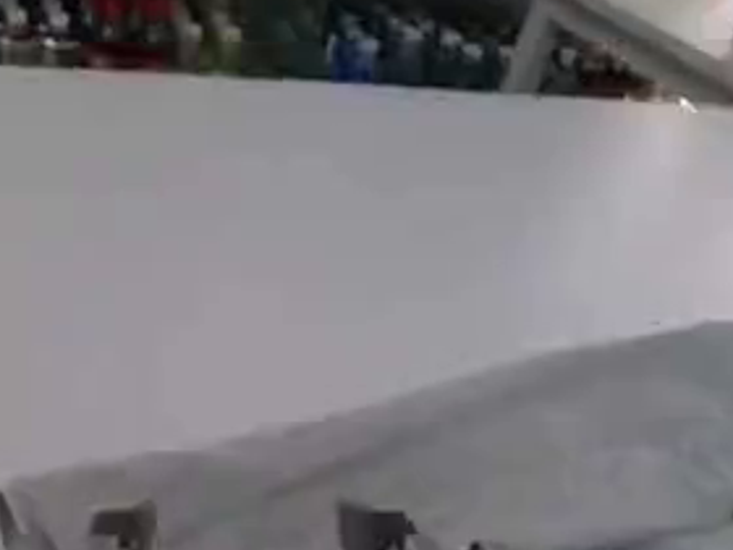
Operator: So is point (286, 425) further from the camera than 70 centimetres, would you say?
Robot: No.
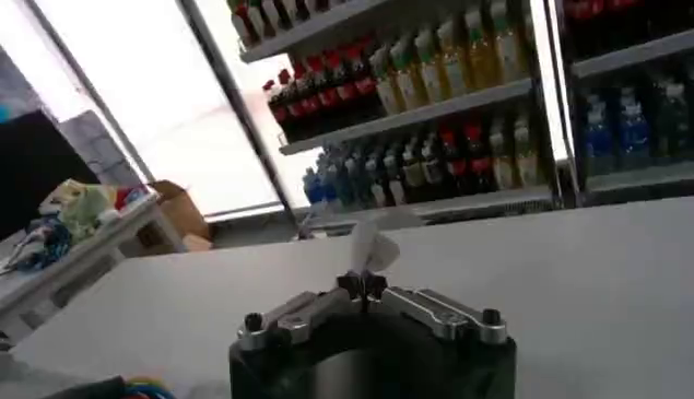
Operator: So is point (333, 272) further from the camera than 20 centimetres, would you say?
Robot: Yes.
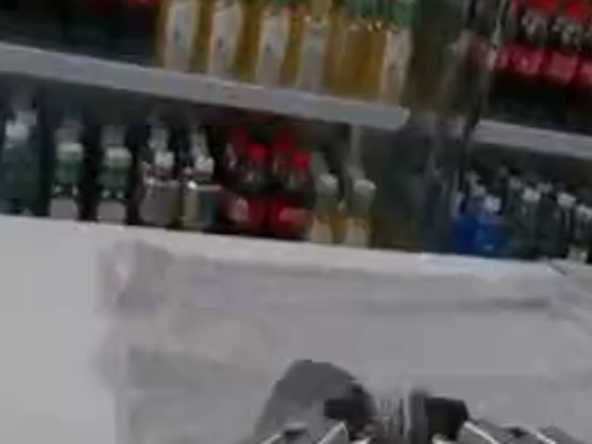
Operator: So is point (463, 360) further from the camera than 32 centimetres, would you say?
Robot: Yes.
